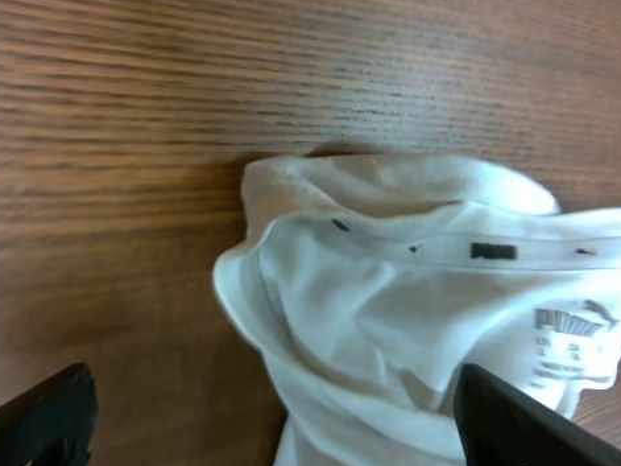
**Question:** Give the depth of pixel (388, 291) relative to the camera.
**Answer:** Its depth is about 12.5 cm.

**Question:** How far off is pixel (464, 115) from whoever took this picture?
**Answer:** 15.5 cm or so.

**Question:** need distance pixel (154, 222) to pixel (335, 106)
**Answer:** About 6.1 cm.

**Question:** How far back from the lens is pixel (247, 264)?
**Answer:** Somewhere near 10.8 cm.

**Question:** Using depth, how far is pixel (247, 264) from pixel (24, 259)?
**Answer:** The distance is about 5.2 cm.

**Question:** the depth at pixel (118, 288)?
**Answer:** The camera is 10.7 cm from pixel (118, 288).

